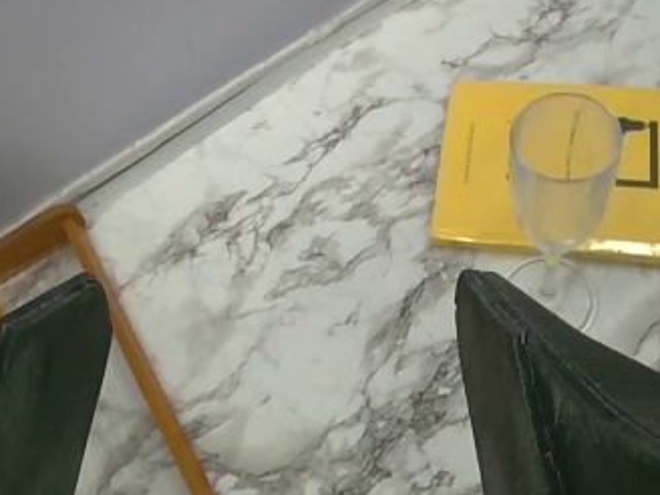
Query: Compute the depth of the surface at (455, 200) in camera coordinates. Use cm. Leave out the unit.
Result: 60.4
Query: Range to the surface at (590, 218) (cm)? Leave out the unit.
Result: 42.6
Query: How far is the surface at (333, 326) from me, looking through this camera (cm)? Leave out the unit.
Result: 59.2
Query: How far is the surface at (590, 218) away from the surface at (381, 166) (cm)? Leave out the unit.
Result: 24.7
Query: Let me check the distance from the surface at (314, 71) to the surface at (455, 200). Use cm. Leave out the unit.
Result: 19.4
Query: What distance is the surface at (314, 71) from the camera at (cm)? Leave out the unit.
Result: 70.6
Query: i need the depth for the surface at (381, 166)
Use cm. Leave out the unit.
Result: 64.6
Query: What distance is there between the surface at (333, 326) and the surface at (282, 188) (cm)? Leave out the unit.
Result: 13.2
